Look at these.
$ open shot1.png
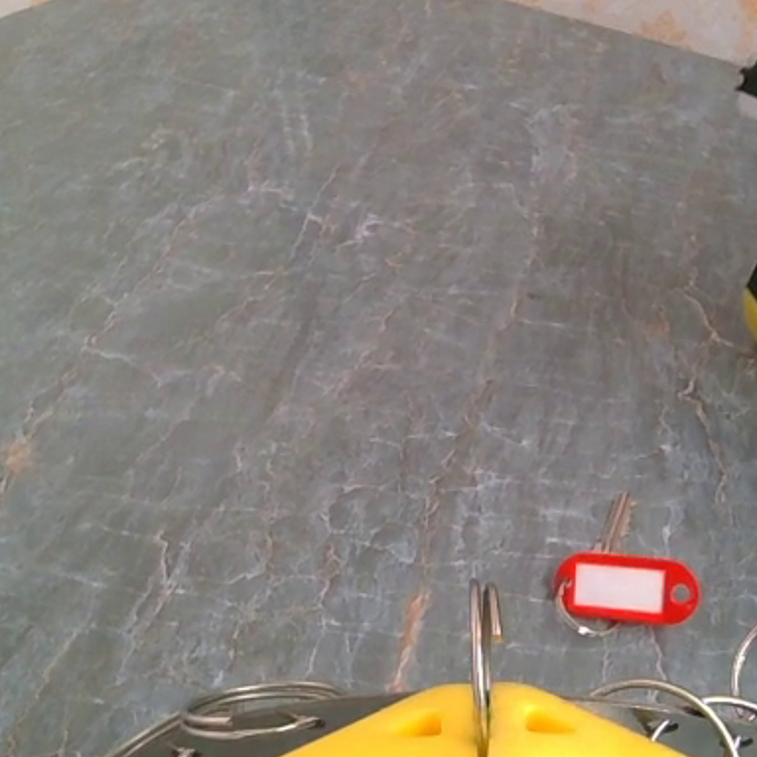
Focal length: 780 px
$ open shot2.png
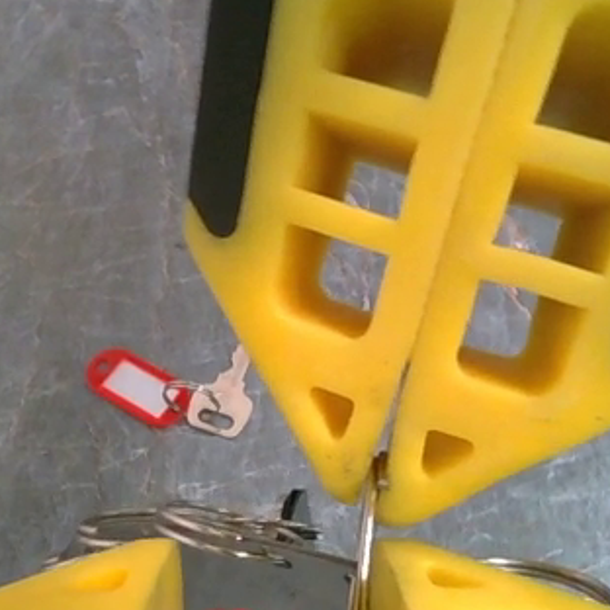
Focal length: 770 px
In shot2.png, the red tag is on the left.
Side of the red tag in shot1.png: right.
